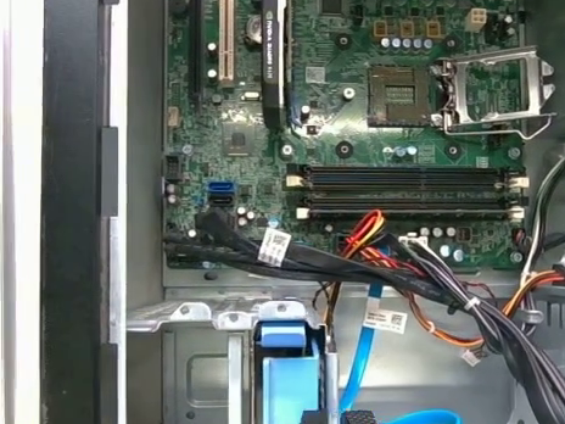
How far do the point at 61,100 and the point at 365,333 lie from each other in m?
0.198

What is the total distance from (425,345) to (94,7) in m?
0.283

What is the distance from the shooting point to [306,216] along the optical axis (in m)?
0.304

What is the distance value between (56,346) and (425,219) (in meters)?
0.236

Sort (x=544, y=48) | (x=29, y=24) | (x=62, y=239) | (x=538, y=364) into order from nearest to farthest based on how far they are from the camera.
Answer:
(x=62, y=239) → (x=538, y=364) → (x=544, y=48) → (x=29, y=24)

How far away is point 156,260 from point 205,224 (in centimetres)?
5.1

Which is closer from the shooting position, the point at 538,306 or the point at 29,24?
the point at 538,306

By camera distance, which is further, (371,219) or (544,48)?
(544,48)

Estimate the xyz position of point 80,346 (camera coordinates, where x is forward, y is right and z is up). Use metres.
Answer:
(0.163, -0.068, -0.046)

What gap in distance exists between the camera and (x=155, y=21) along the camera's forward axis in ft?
1.040

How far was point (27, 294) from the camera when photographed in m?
0.337

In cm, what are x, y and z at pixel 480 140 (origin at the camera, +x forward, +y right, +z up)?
(33.2, 13.7, 4.9)

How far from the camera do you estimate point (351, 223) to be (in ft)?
1.049

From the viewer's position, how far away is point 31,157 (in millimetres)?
347

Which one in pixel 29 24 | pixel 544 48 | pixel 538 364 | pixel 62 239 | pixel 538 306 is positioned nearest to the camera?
pixel 62 239

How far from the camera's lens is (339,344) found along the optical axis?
331mm

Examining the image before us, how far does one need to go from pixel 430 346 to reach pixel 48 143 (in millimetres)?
274

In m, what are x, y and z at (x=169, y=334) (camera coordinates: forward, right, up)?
(0.330, -0.077, -0.084)

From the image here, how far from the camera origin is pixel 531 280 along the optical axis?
299mm

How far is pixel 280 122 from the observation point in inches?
11.30

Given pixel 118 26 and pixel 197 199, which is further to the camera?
pixel 197 199

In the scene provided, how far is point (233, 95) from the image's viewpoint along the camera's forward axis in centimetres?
33.3

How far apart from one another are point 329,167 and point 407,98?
0.074m
